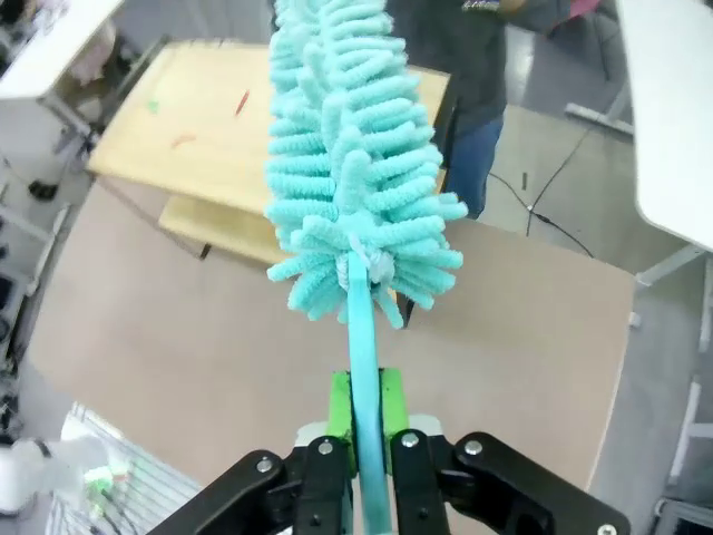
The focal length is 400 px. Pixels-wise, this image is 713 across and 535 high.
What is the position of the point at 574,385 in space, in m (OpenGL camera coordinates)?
(0.355, -0.180, -0.577)

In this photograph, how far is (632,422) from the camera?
127.0 centimetres

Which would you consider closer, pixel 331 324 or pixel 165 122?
pixel 165 122

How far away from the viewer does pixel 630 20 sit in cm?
79.9

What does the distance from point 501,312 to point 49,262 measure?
2556 mm

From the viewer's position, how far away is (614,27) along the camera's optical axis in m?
1.832

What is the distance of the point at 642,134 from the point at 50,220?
2.936 meters

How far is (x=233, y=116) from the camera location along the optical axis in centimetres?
38.6

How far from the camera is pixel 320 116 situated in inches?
5.92

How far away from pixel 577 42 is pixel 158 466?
105.64 inches

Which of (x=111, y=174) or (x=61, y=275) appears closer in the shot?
(x=111, y=174)

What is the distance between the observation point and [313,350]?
651 millimetres

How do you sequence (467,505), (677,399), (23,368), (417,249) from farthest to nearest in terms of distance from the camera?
(23,368)
(677,399)
(417,249)
(467,505)

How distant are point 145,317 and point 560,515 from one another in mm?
786

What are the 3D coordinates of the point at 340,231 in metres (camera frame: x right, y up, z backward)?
(-0.006, 0.015, -0.140)

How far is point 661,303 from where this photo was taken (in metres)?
1.385

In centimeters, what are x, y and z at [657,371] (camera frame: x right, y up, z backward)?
(124.7, -40.1, -130.8)

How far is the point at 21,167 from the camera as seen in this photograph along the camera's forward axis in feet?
7.192

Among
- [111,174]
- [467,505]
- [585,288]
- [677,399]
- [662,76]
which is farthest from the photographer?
[677,399]

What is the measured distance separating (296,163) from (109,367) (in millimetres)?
750

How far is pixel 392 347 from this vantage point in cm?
63.7

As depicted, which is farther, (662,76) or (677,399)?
(677,399)

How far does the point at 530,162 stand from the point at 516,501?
1.825 meters
